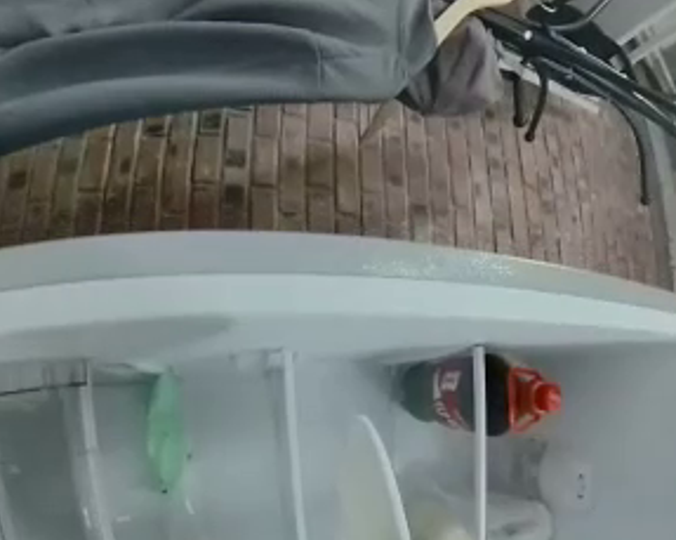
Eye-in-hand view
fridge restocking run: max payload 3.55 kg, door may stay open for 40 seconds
The cola bottle at x=462, y=394 or the spot at x=418, y=116: which one is nearer the camera?
the cola bottle at x=462, y=394
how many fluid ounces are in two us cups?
two us cups is 16 us fluid ounces.
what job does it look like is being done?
probably storing or fetching items in a fridge
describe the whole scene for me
the view looks turned on its side, with a white, fridge-like interior with shelves along the bottom, holding a dark bottle with a red cap and a pale green item. above it there's a brick-patterned surface, with dark grey fabric at the top left and some black metal framework at the top right.
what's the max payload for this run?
the max payload is 3.55 kg.
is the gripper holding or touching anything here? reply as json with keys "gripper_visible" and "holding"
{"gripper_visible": false, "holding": null}
What's the depth of the spot at x=538, y=508 in this frame? Round it.
39cm
